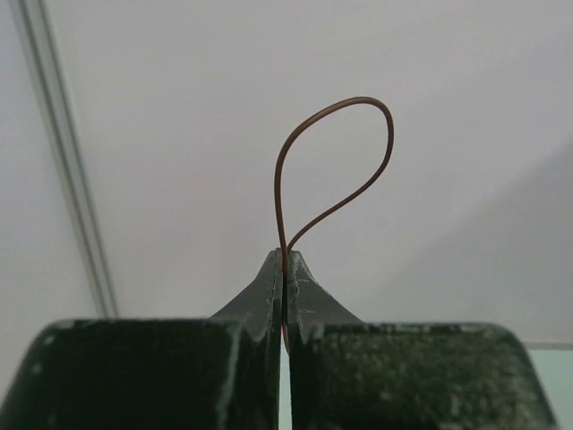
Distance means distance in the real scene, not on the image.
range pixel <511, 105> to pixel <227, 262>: 58 cm.
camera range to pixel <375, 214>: 66 cm.
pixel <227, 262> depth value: 70 cm.
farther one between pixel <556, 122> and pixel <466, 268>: Pixel <466, 268>.
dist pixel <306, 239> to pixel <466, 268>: 35 cm.
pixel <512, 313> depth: 81 cm.
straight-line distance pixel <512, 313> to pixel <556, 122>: 45 cm.
